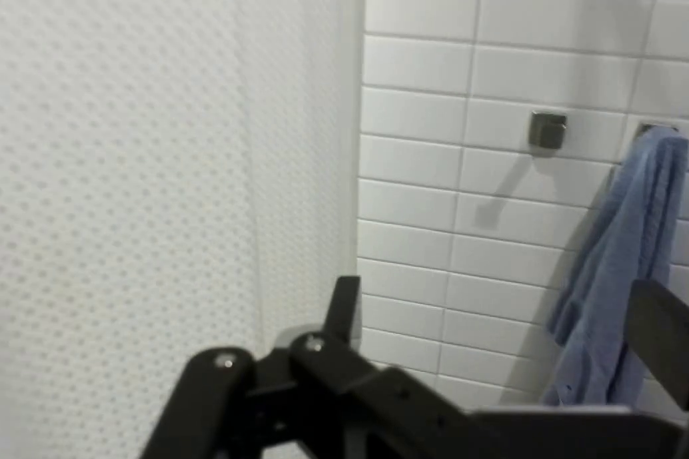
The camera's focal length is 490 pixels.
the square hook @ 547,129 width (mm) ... 61
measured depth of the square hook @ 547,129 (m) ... 0.832
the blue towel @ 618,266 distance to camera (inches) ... 31.0
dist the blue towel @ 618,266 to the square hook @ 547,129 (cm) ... 25.7
